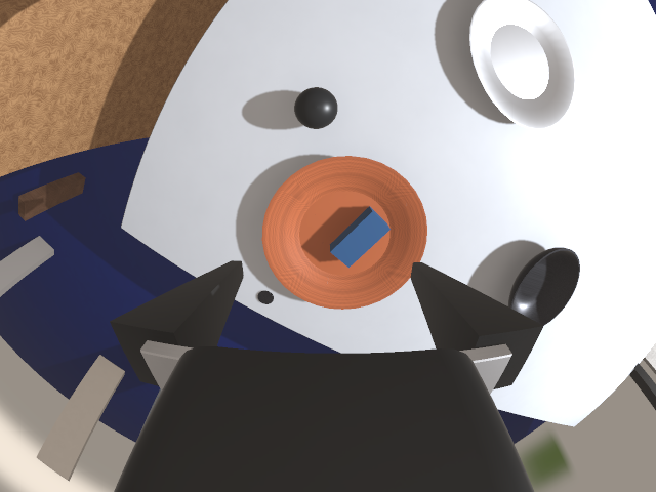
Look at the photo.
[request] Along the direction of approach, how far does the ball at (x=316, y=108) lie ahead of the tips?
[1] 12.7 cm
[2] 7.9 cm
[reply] [1]
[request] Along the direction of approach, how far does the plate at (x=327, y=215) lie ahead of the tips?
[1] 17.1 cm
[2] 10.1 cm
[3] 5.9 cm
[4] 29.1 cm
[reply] [1]
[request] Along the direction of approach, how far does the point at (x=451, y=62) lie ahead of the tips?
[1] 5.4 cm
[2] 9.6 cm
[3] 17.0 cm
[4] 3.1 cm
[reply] [3]
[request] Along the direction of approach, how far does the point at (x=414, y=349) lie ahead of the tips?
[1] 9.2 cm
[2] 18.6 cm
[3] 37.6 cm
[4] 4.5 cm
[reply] [2]
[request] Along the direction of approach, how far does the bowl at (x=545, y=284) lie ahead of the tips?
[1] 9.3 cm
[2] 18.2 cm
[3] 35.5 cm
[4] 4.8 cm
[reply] [2]
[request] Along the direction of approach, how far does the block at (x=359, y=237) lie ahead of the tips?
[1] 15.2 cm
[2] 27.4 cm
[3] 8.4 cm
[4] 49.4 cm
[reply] [1]
